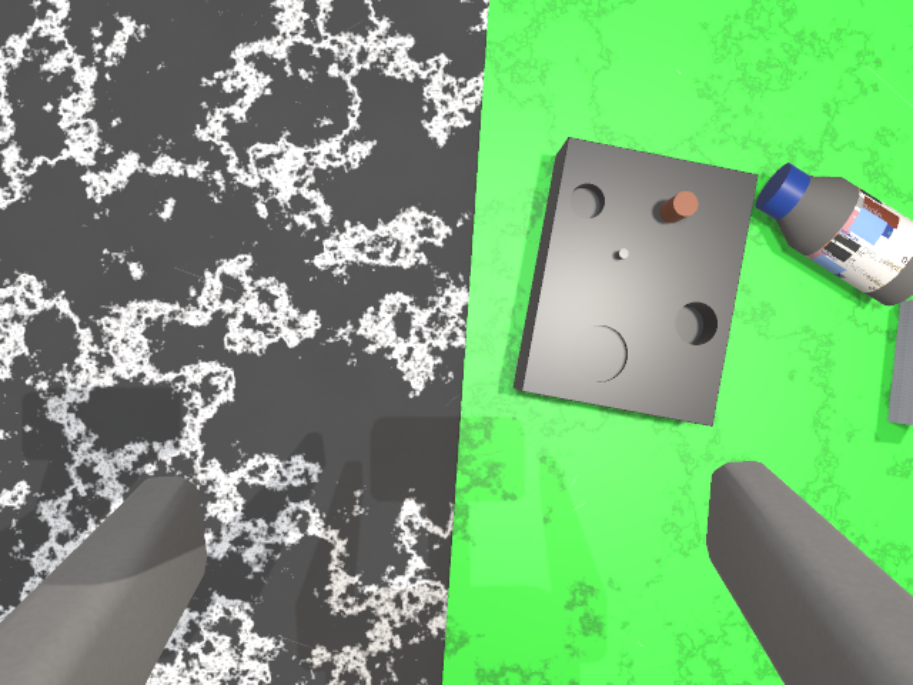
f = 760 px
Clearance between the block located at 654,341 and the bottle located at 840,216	11 mm
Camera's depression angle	88 deg
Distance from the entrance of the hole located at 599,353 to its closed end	4 mm
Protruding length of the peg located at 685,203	23 mm
